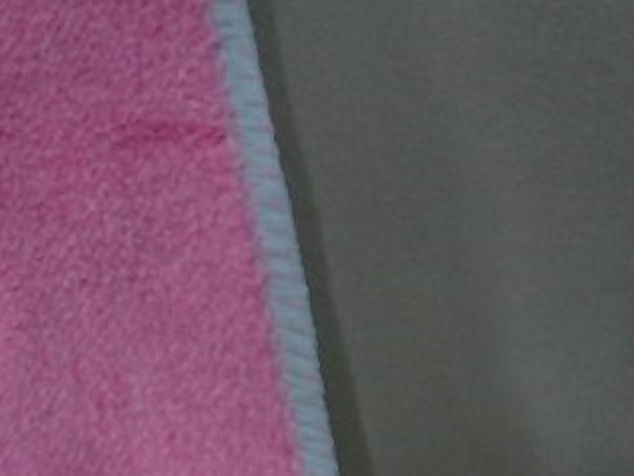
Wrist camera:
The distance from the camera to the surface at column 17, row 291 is 16 centimetres.
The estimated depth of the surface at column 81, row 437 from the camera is 16 centimetres.
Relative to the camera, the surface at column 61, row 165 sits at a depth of 16 centimetres.
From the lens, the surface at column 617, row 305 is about 14 centimetres away.
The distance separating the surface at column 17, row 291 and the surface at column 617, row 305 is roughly 10 centimetres.
